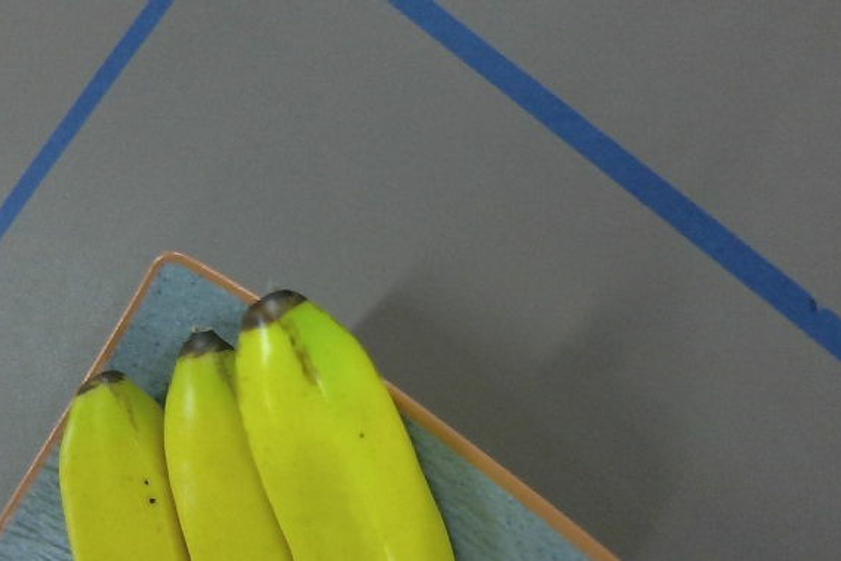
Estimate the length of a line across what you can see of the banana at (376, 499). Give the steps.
True span ≈ 4.0 cm
Edge pixels: (283, 528), (427, 484)
Apparent span = √((427 - 283)² + (528 - 484)²) = 151 px
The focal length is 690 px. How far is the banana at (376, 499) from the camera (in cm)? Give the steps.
Depth = focal length × true span / apparent span = 690 × 4.0 / 151 = 18.3 cm
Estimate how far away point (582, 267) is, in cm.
24.0
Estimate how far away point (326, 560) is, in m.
0.18
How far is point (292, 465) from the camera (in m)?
0.17
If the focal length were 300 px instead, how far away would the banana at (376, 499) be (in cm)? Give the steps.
Depth = focal length × true span / apparent span = 300 × 4.0 / 151 = 7.9 cm
